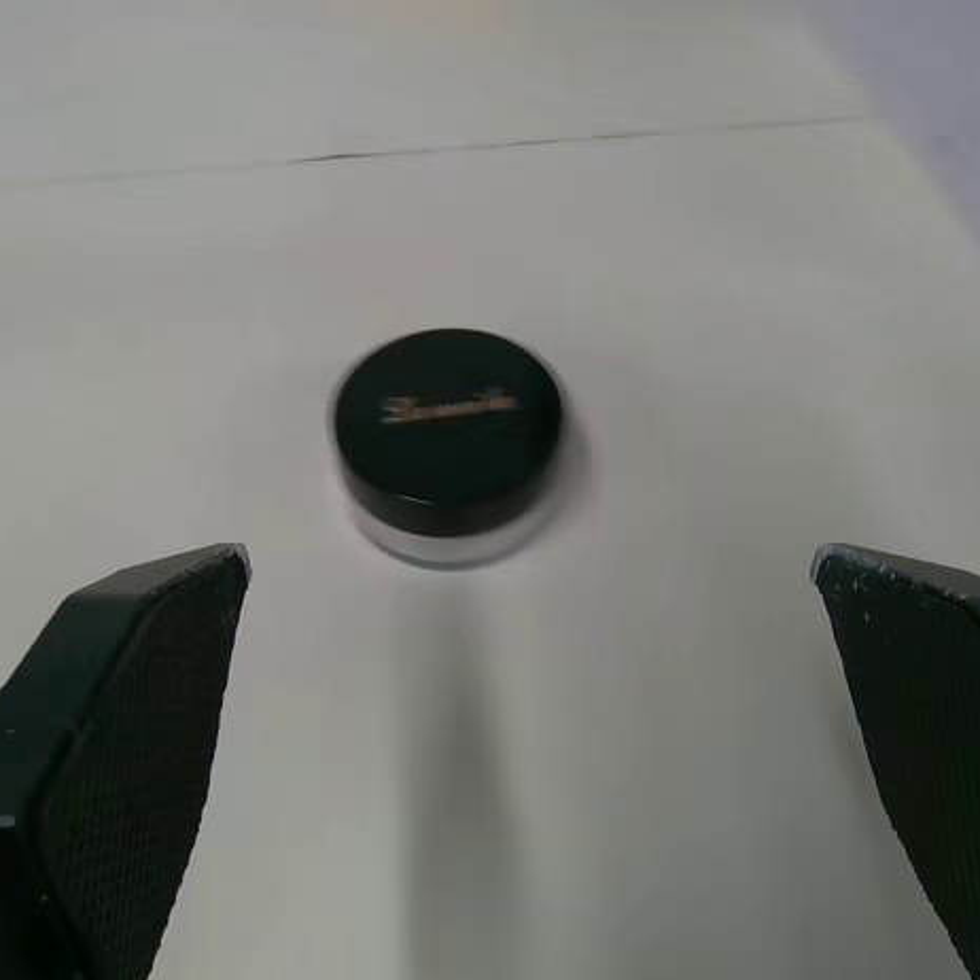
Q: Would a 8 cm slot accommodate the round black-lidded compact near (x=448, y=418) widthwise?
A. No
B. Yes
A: B
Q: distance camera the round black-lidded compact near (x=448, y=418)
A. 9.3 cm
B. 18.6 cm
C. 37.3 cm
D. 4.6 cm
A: B
